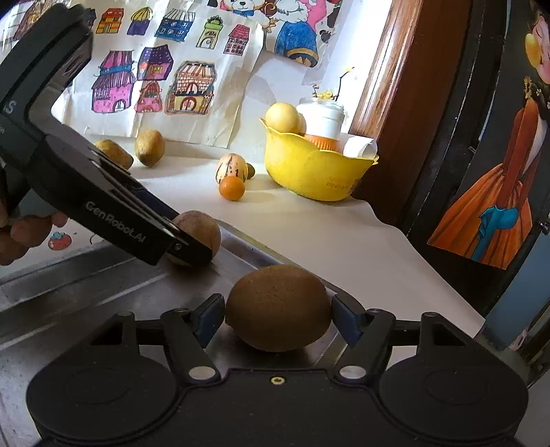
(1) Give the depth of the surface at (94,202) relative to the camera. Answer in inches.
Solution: Estimated at 3.5 inches.
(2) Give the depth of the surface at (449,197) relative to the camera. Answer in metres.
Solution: The camera is 0.591 metres from the surface at (449,197).
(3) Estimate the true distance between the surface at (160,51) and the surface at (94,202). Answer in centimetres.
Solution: Around 37.3 centimetres.
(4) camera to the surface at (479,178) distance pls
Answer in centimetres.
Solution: I'd say 56.1 centimetres.
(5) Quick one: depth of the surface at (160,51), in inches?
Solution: I'd say 11.9 inches.
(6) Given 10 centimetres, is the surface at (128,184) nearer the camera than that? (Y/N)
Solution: N
